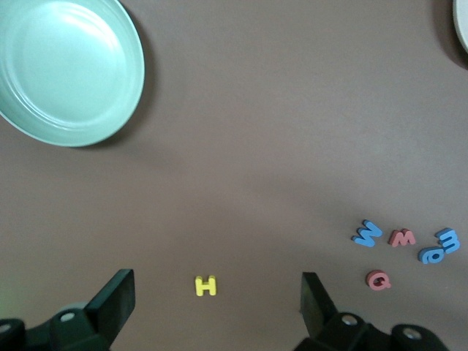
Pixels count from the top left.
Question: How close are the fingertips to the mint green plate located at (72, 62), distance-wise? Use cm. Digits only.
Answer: 33.8

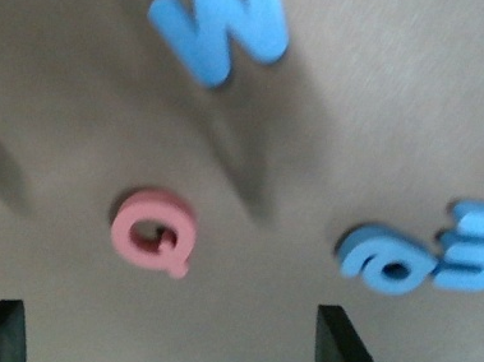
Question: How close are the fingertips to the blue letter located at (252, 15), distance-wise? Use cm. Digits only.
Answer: 10.4

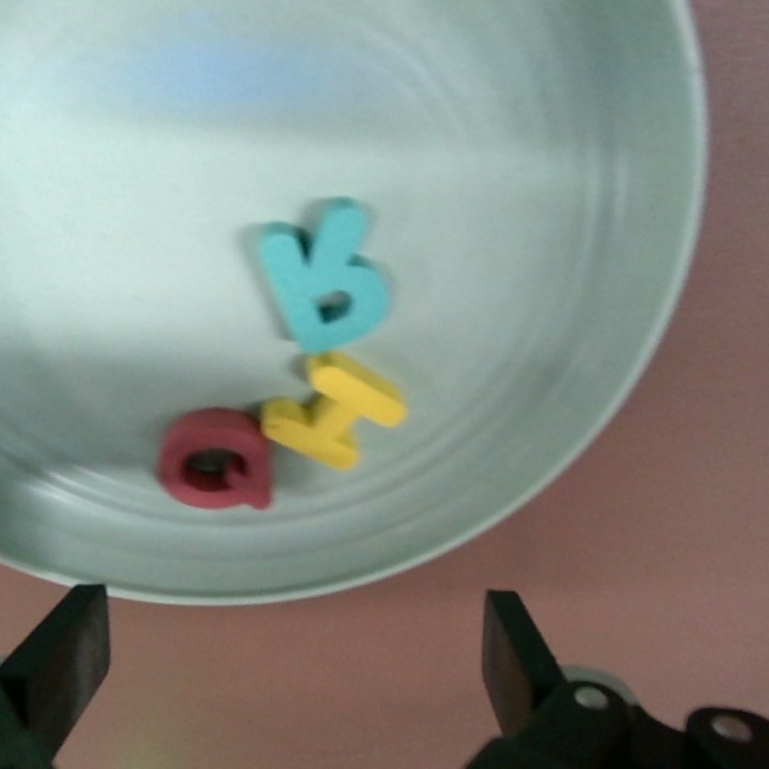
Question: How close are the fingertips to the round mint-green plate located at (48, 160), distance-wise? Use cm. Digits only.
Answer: 12.4

